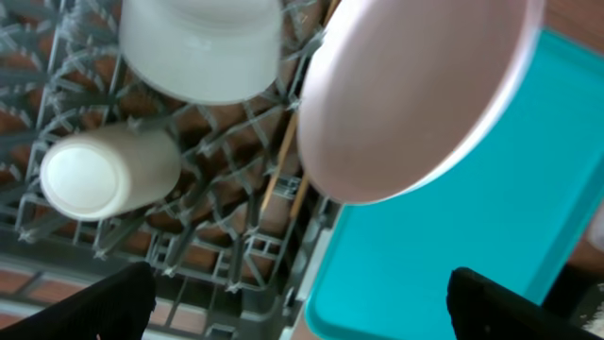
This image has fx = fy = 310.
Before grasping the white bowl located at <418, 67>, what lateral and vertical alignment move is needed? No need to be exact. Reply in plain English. The horizontal and vertical correction to target the white bowl located at <418, 67> is 0.08 m right and 0.04 m up.
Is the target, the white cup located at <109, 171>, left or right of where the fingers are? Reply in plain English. In this image, the white cup located at <109, 171> sits on the gripper's left.
